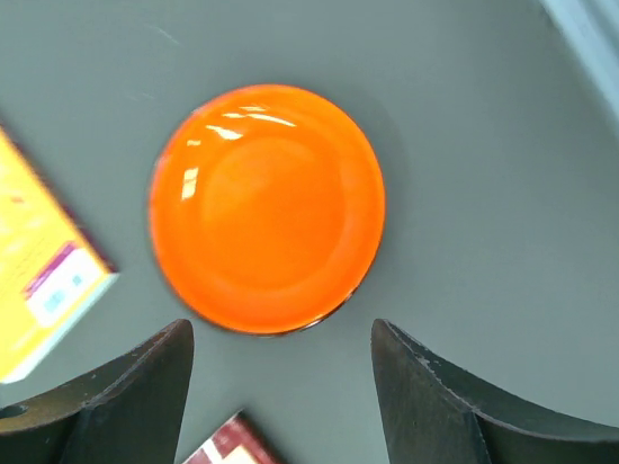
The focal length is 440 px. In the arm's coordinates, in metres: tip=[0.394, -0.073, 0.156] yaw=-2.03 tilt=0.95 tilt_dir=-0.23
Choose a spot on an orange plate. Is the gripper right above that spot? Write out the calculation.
Orange plate: at (268, 207)
Spot straight below the gripper: (349, 309)
Gap right in the image ≈ -0.051 m
Gap up in the image ≈ 0.065 m
Image right, in the arm's axes = (cos(yaw), sin(yaw)) = (cos(-2.03), sin(-2.03)) = (-0.443, -0.896)
Image up, in the arm's axes = (-sin(yaw), cos(yaw)) = (0.896, -0.443)
Move = gap right × image right + gap up × image up = -0.051 × (-0.443, -0.896) + 0.065 × (0.896, -0.443) = (0.081, 0.017) m
New position = tip + move = (0.394, -0.073) + (0.081, 0.017) = (0.475, -0.056) m
Length of the move = √(0.081² + 0.017²) = 0.083 m
Lined up (within 0.02 m)? 0.083 ≥ 0.02, so no
